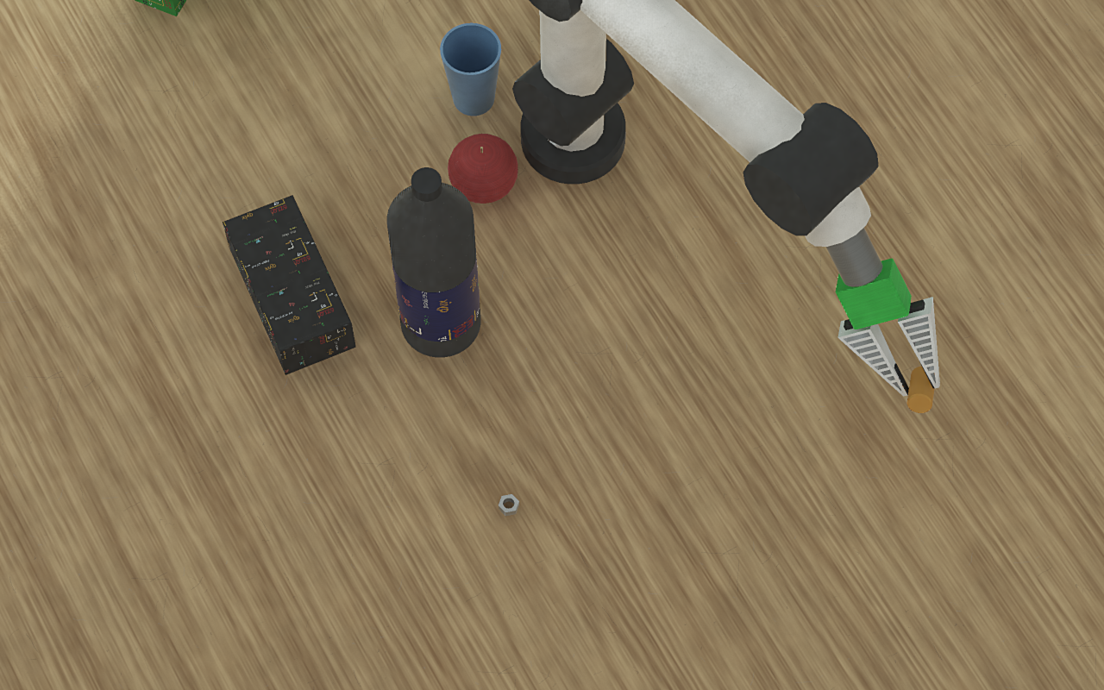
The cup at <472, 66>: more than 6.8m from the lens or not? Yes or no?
No
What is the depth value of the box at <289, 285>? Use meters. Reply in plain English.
The box at <289, 285> sits 2.71m from the camera.
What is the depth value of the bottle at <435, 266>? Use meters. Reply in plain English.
From the lens, the bottle at <435, 266> is about 2.54m away.
